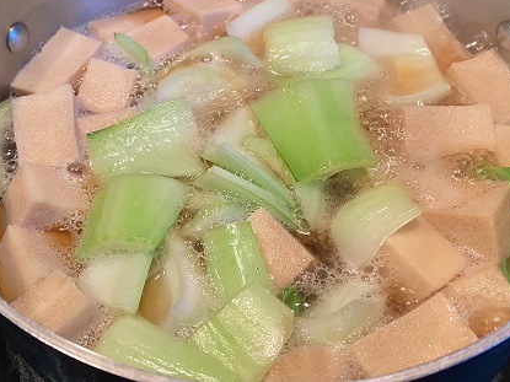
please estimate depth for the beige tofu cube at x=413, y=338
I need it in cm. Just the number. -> 36.1
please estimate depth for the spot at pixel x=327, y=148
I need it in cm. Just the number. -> 40.5
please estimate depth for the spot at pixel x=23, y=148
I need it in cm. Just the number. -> 42.0
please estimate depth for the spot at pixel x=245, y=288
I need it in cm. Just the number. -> 37.4
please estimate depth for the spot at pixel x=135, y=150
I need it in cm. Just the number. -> 41.2
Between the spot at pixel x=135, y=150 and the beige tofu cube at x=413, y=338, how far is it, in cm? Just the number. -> 13.0
